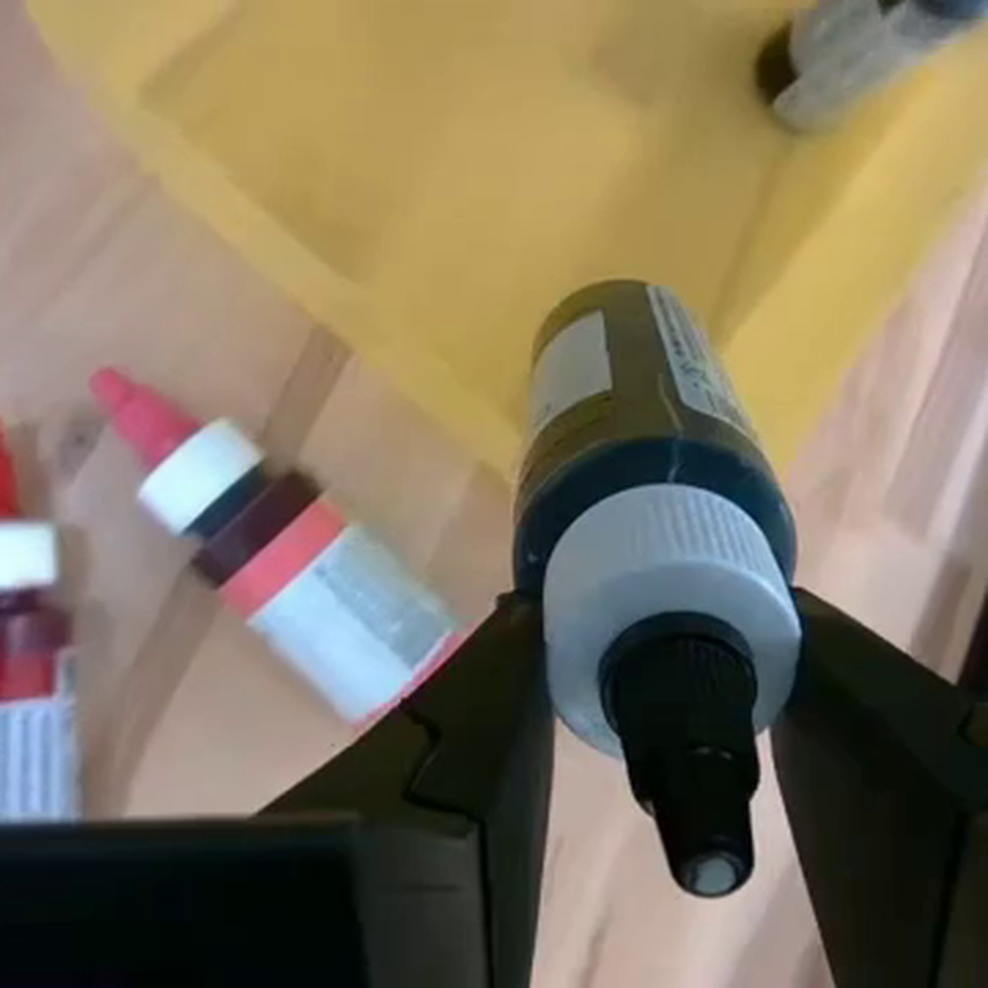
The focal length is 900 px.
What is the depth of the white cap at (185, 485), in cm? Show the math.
True span ~ 2.7 cm
Edges: (153, 515), (241, 433)
Span in pixels = sqrt((241 - 153)**2 + (515 - 433)**2) = 120 px
Depth = focal length * true span / span in pixels = 900 * 2.7 / 120 = 20.2 cm
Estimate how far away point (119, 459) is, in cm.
22.3
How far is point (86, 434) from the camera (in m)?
0.22
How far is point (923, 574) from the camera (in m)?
0.31
